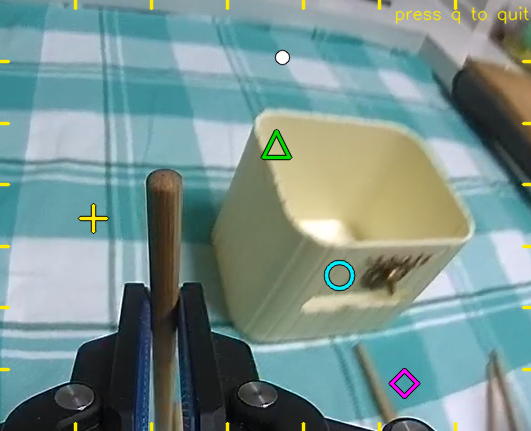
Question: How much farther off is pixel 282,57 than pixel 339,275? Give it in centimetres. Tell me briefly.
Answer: Around 39.1 centimetres, I think.

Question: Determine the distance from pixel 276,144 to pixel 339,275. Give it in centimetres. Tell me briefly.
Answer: Approximately 12.1 centimetres.

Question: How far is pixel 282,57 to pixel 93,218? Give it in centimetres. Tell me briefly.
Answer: approx 42.9 centimetres

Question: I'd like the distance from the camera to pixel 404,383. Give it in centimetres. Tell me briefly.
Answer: That's 39.5 centimetres.

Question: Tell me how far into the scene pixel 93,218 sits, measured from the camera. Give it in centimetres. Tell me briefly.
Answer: Estimated at 39.9 centimetres.

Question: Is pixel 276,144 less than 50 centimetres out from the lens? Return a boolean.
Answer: true

